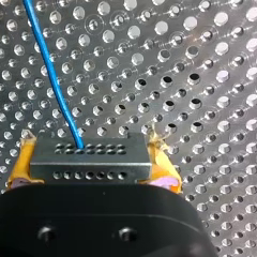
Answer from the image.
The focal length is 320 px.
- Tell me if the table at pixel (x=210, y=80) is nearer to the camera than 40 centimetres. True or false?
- True
